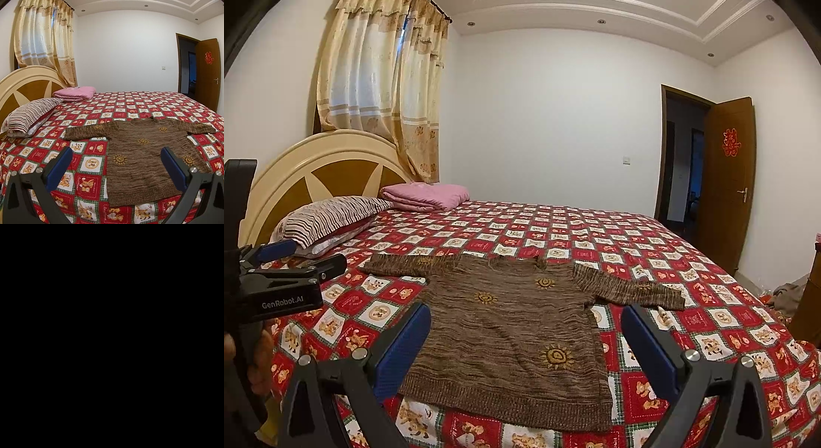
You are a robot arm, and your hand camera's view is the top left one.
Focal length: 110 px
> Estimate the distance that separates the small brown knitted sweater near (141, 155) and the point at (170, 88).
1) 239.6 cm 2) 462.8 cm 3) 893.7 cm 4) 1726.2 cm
1
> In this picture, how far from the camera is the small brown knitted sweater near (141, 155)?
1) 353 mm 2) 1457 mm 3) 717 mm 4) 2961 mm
1
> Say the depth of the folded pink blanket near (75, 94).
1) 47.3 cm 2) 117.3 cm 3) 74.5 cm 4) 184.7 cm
2
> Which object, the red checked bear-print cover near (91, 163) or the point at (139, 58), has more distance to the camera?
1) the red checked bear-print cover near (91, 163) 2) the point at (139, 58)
2
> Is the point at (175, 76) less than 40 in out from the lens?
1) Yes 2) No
2
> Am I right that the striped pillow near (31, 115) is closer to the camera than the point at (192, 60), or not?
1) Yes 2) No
1
